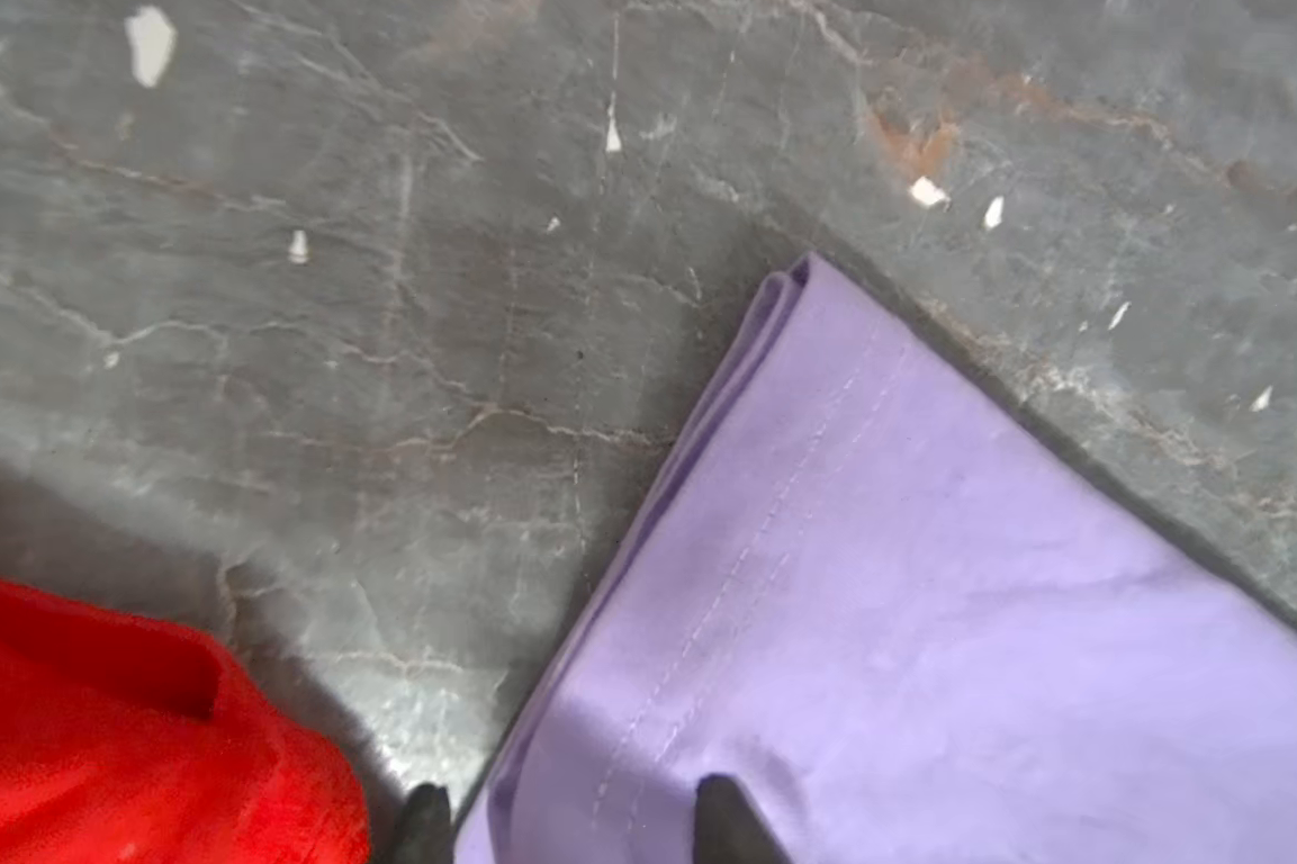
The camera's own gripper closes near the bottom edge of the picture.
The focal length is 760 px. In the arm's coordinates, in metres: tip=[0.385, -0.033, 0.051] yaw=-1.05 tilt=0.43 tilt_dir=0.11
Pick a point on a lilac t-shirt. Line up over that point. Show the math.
Lilac t-shirt: at (1014, 756)
Where the gripper would land: (527, 699)
Error right in the picture ≈ 0.097 m
Error up in the picture ≈ -0.019 m
Picture right, in the arm's axes = (cos(yaw), sin(yaw)) = (cos(-1.05), sin(-1.05)) = (0.498, -0.867)
Picture up, in the arm's axes = (-sin(yaw), cos(yaw)) = (0.867, 0.498)
Move = error right × picture right + error up × picture up = 0.097 × (0.498, -0.867) + (-0.019) × (0.867, 0.498) = (0.032, -0.094) m
New position = tip + move = (0.385, -0.033) + (0.032, -0.094) = (0.417, -0.127) m
Length of the move = √(0.032² + (-0.094)²) = 0.099 m
Lined up to begin with (within 0.02 m)? 0.099 ≥ 0.02, so no
